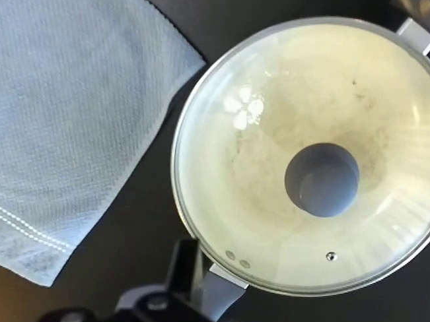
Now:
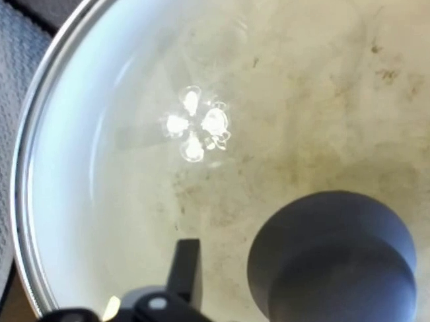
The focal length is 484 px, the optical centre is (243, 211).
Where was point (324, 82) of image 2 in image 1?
[326, 95]
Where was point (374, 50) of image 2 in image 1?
[354, 83]
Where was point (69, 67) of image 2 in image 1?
[219, 69]
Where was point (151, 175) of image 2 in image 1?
[226, 129]
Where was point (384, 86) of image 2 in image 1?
[356, 101]
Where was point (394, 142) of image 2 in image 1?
[356, 132]
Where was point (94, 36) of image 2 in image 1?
[233, 58]
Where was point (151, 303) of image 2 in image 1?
on the gripper
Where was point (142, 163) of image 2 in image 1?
[222, 122]
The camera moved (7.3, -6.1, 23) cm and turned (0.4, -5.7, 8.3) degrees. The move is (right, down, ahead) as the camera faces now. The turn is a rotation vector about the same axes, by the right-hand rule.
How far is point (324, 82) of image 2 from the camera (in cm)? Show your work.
Match in image 1: (326, 95)
Lens distortion: small
Corrected for the turn = (326, 95) rotated by (-0.4, 5.7, -8.3) degrees = (358, 82)
Disparity in x = 358 − 324 = 34 px
Pixels from centre = 358 − 243 = 115 px
Depth = (focal length × move right − pixels from centre × move ahead) ÷ disparity = (484 × 7.3 − 115 × 23) ÷ 34 = (3533.2 − 2645) ÷ 34 = 888.2 ÷ 34 = 26.1 cm
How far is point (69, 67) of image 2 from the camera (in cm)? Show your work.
Match in image 1: (219, 69)
Lens distortion: small
Corrected for the turn = (219, 69) rotated by (-0.4, 5.7, -8.3) degrees = (247, 74)
Disparity in x = 247 − 69 = 178 px
Pixels from centre = 247 − 243 = 4 px
Depth = (focal length × move right − pixels from centre × move ahead) ÷ disparity = (484 × 7.3 − 4 × 23) ÷ 178 = (3533.2 − 92) ÷ 178 = 3441.2 ÷ 178 = 19.3 cm
